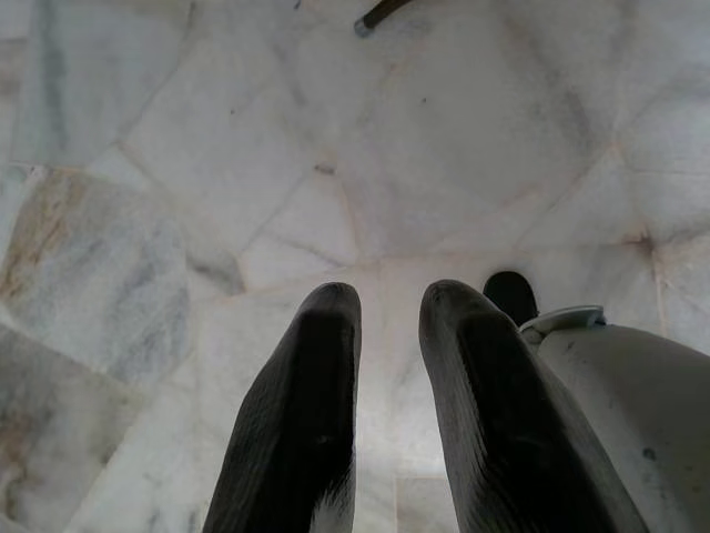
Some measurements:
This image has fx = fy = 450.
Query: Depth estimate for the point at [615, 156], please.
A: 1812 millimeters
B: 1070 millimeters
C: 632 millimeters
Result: C
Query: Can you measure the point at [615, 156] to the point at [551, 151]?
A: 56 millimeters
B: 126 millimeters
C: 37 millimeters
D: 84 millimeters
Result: D
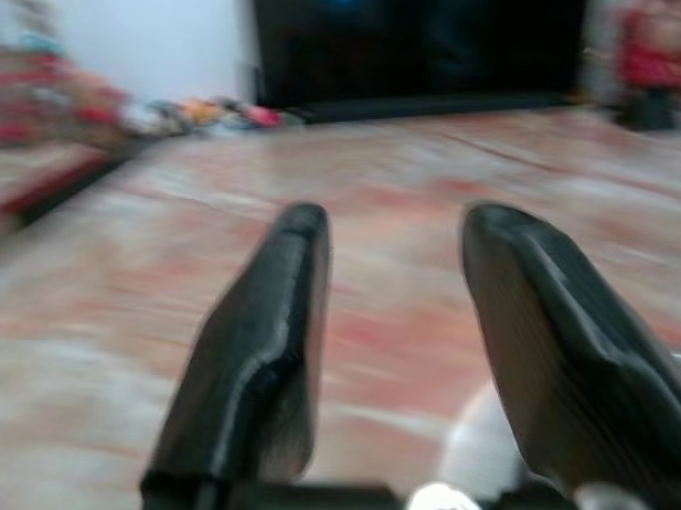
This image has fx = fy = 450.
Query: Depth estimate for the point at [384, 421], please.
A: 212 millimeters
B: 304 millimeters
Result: A
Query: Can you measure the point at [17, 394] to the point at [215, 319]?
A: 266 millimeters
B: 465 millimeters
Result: A
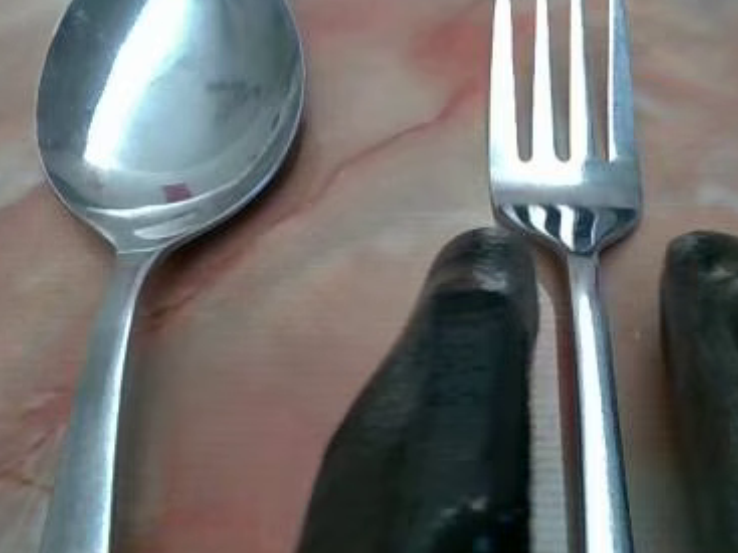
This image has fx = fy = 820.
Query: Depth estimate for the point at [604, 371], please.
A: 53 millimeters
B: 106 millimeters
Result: B
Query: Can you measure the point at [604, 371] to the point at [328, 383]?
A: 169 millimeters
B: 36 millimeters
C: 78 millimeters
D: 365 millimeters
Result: B
